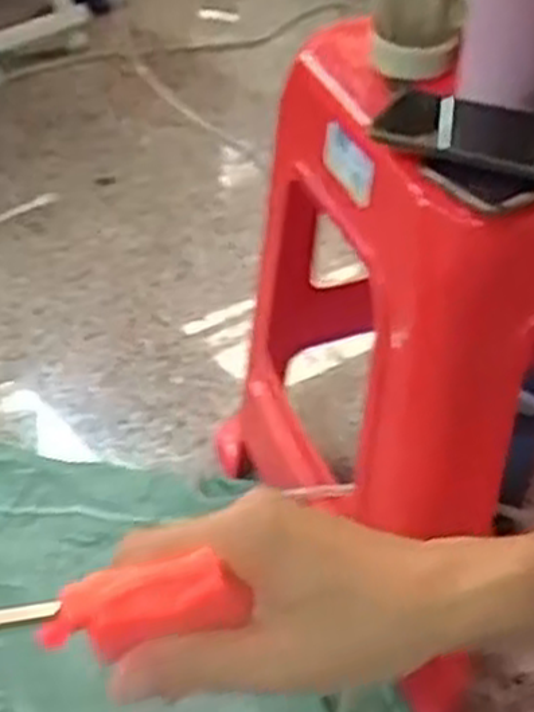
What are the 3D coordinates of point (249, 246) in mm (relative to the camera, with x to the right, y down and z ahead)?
(-23, -142, 1364)

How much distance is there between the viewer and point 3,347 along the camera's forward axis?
4.205 ft

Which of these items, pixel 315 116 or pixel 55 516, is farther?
pixel 55 516

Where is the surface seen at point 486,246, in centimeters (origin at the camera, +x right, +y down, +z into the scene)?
(14.7, -7.3, 70.2)

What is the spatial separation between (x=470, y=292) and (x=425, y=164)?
10.2 cm

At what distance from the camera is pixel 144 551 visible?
0.359m

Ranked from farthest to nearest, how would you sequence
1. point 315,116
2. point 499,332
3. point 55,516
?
point 55,516 > point 315,116 > point 499,332

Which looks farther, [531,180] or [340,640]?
[531,180]

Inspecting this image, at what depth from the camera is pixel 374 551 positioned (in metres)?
0.369

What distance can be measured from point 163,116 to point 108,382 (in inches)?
20.41

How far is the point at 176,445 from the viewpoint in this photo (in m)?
1.146

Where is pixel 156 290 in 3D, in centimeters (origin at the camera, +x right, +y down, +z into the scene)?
(-14.3, -8.4, 136.2)

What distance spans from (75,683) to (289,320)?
15.37 inches

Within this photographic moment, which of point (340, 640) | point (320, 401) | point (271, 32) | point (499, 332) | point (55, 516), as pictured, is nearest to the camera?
point (340, 640)

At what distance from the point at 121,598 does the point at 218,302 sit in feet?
3.532

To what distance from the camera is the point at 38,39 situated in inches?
64.94

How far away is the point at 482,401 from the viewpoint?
2.328 ft

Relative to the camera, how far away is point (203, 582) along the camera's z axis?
33.7 centimetres

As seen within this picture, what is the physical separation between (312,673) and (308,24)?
1.572 meters

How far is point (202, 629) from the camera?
0.356 metres

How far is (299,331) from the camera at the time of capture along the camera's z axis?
1.020 meters

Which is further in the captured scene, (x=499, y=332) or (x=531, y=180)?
(x=499, y=332)

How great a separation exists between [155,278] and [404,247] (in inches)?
27.42
